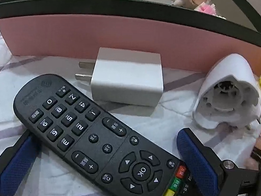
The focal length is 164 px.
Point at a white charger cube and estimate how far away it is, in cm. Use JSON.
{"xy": [127, 78], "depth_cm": 10.9}
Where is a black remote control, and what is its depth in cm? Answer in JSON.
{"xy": [106, 145], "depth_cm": 9.0}
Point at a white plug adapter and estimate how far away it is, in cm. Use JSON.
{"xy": [228, 94], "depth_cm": 10.3}
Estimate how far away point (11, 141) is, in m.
0.096
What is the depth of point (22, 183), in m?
0.080
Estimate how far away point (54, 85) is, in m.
0.111
